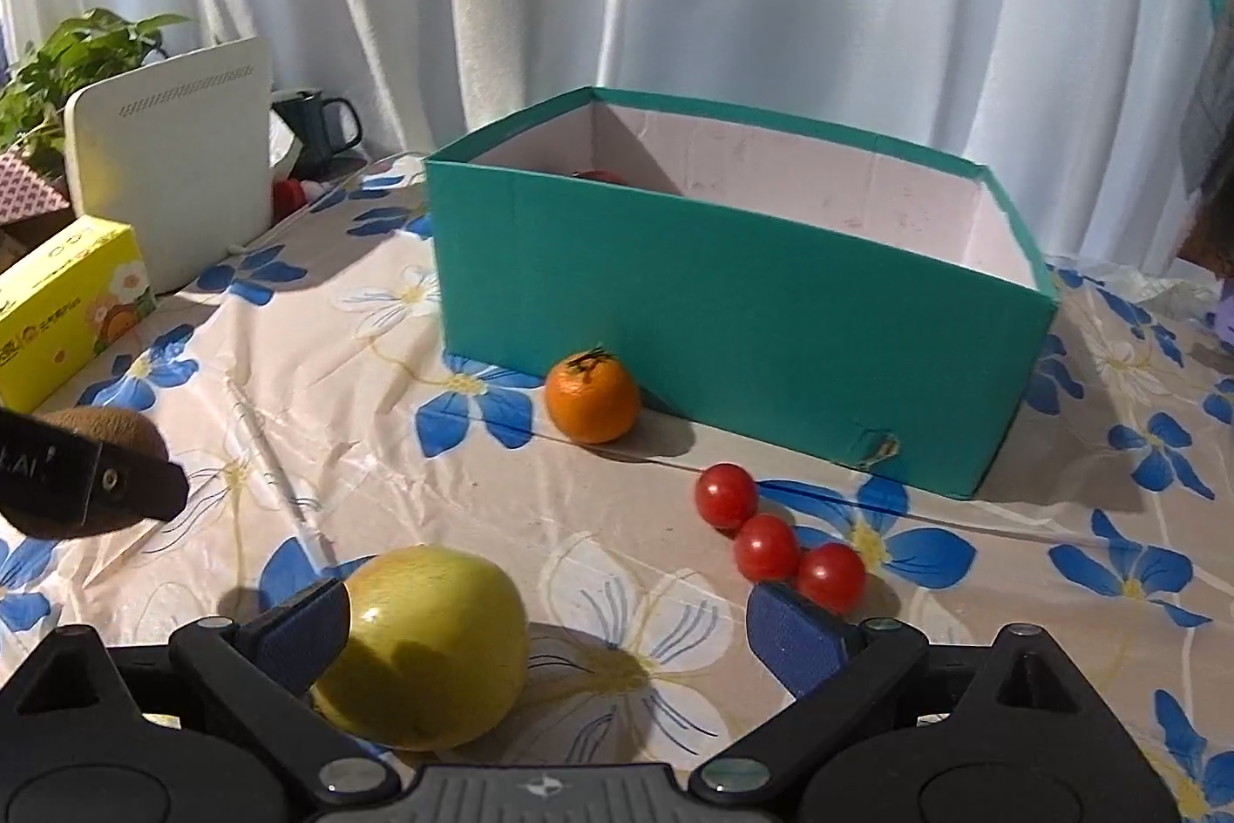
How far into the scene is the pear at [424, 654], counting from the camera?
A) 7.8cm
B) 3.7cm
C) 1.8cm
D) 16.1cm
D)

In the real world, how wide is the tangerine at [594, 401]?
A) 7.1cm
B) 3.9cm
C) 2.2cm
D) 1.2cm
B)

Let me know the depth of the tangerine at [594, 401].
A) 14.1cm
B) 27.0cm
B)

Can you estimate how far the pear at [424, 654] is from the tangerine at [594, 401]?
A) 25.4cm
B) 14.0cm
B)

